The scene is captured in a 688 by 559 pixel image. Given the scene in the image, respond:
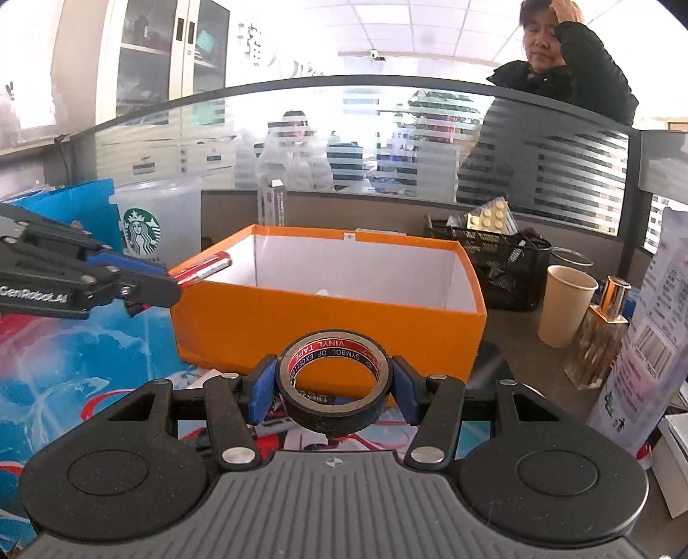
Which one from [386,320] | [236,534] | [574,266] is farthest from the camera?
[574,266]

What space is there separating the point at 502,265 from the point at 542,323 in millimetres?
107

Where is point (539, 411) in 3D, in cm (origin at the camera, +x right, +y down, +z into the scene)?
(5.4, 3.3, 6.6)

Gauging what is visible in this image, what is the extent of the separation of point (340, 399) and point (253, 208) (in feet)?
1.515

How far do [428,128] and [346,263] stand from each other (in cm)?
27.8

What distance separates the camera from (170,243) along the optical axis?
42.1 cm

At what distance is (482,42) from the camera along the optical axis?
9.262ft

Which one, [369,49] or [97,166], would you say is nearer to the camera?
[97,166]

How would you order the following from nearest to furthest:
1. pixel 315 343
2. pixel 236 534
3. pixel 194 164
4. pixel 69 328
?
pixel 236 534 < pixel 315 343 < pixel 69 328 < pixel 194 164

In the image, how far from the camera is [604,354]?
24.8 cm

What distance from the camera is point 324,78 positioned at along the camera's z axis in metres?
0.485

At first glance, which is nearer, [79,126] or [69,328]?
[69,328]

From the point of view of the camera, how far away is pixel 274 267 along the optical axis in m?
0.462

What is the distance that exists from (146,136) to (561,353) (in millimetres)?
931

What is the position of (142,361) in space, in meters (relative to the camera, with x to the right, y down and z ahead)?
(-0.215, 0.086, 0.313)

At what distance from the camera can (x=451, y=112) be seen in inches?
17.85

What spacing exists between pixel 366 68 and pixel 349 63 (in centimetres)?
26.5

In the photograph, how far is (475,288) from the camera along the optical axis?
0.898 ft

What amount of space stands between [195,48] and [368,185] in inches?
45.87

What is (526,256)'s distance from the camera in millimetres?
407

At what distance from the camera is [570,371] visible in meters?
0.288

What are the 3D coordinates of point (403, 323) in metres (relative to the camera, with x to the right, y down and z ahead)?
(0.052, 0.027, 0.231)

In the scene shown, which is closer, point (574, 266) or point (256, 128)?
point (574, 266)
